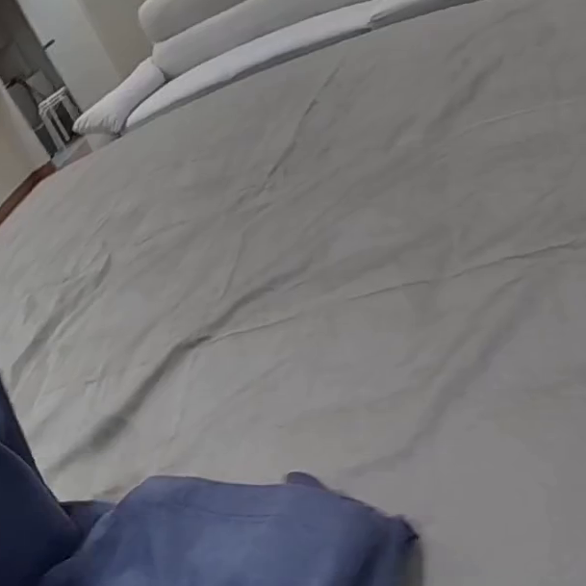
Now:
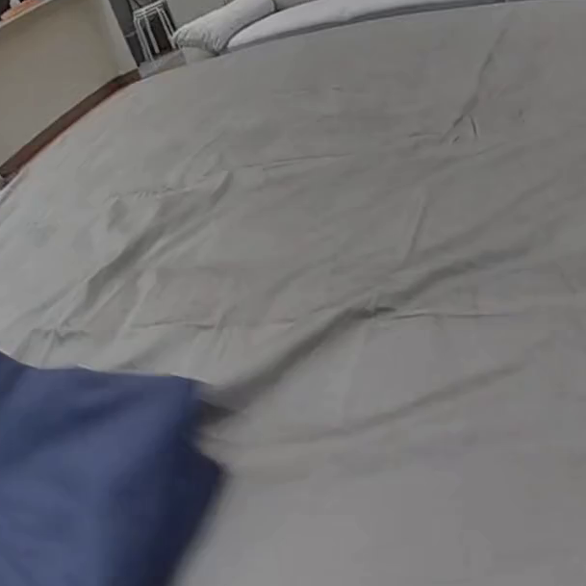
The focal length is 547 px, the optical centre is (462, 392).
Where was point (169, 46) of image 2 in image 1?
[76, 134]
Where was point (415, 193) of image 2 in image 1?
[235, 242]
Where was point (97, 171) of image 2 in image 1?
[14, 273]
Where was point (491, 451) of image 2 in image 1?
[265, 423]
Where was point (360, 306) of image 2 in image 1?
[189, 340]
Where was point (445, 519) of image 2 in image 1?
[234, 477]
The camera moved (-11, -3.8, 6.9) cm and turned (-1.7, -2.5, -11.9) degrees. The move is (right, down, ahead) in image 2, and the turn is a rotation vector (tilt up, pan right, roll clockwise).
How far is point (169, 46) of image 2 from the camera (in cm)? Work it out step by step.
Match in image 1: (76, 134)
Lens distortion: too large to triangulate
Estimated depth ≈ 394.8 cm
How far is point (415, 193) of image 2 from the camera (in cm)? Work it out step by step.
Match in image 1: (235, 242)
Lens distortion: too large to triangulate
Estimated depth ≈ 36.6 cm
